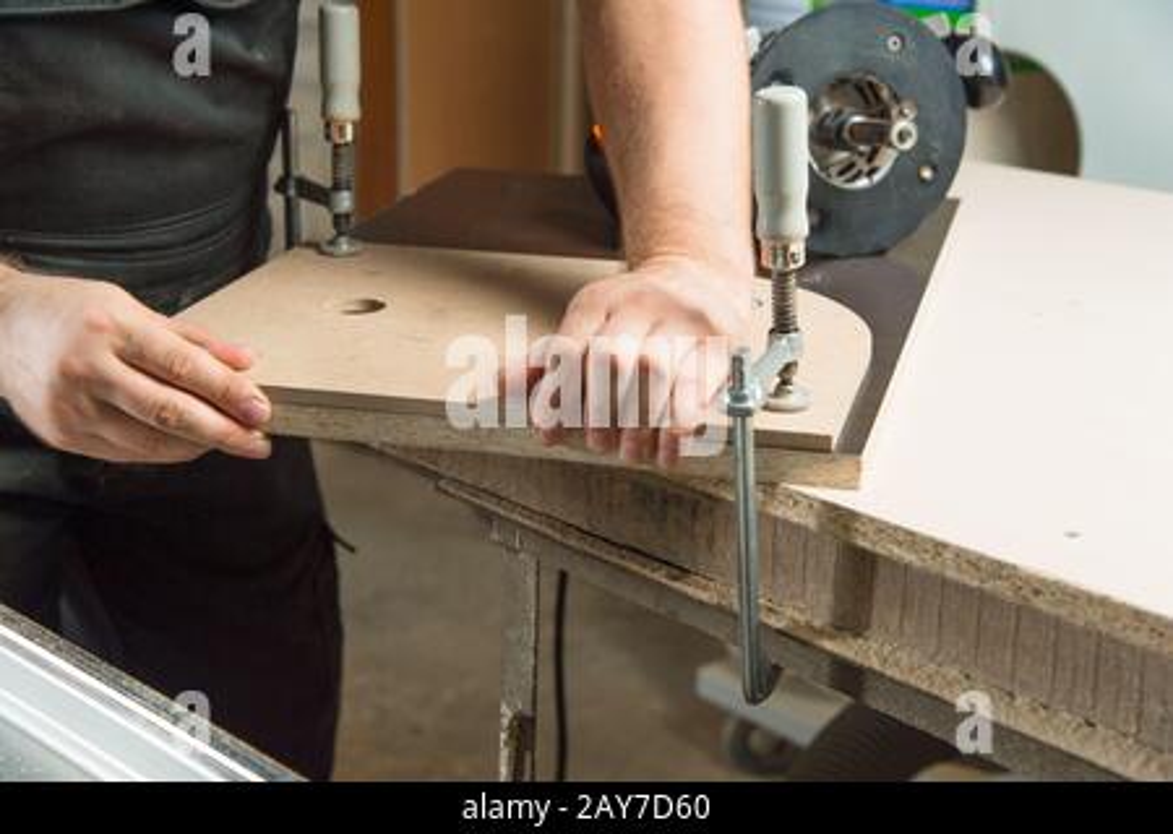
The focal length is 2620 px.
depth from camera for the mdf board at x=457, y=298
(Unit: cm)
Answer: 177.8 centimeters, roughly.
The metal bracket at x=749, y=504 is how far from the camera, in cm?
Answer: 150.8 centimeters from the camera.
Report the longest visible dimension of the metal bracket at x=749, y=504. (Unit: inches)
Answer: I make the metal bracket at x=749, y=504 about 8.4 inches.
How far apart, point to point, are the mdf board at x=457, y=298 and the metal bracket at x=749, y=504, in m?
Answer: Around 0.351 meters.
